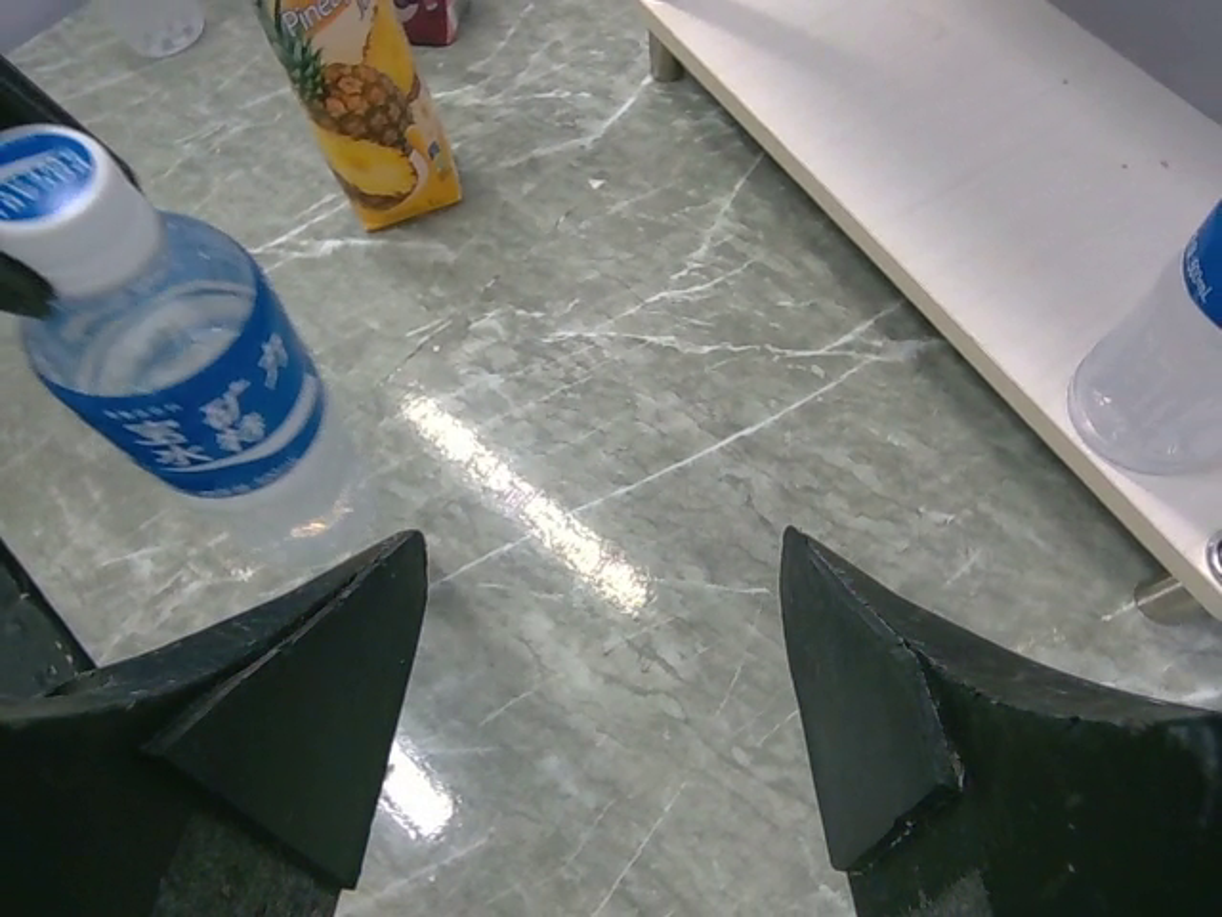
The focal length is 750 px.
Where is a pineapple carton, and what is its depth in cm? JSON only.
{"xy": [340, 48], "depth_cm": 39.1}
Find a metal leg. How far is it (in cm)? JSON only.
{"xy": [1159, 597], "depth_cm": 35.5}
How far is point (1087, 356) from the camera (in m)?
0.337
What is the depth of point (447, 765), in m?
0.365
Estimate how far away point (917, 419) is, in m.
0.418
